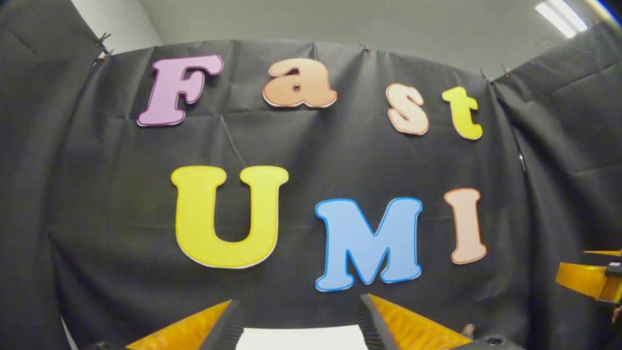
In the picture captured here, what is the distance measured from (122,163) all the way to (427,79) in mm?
1265

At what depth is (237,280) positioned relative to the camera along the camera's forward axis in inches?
24.41

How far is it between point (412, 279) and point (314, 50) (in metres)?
1.032

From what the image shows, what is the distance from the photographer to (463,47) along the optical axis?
1879 mm

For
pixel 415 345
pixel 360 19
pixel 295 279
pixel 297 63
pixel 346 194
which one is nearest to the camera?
pixel 415 345

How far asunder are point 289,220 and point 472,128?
2.927 ft

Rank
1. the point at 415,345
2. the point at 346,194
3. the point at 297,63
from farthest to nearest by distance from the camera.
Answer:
1. the point at 297,63
2. the point at 346,194
3. the point at 415,345

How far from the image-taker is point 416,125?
0.877 m

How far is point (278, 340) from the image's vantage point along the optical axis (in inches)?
18.97

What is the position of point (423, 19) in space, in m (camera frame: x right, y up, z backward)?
(1.035, 1.601, -1.687)

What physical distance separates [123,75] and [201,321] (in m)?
1.096

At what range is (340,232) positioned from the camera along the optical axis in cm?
72.5

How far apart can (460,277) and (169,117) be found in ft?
3.981

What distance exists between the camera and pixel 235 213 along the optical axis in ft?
2.241

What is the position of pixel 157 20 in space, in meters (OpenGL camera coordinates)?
(-1.400, 1.709, -1.610)

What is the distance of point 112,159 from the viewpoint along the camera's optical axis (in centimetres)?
63.3

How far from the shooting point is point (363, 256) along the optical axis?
71.7 cm

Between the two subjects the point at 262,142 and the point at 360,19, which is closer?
the point at 262,142

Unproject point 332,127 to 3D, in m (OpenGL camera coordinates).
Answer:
(0.073, 0.180, -0.820)

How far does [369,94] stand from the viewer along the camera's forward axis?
888 mm

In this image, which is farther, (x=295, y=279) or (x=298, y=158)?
(x=298, y=158)

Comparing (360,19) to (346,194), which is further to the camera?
(360,19)

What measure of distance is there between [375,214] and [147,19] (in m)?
2.581
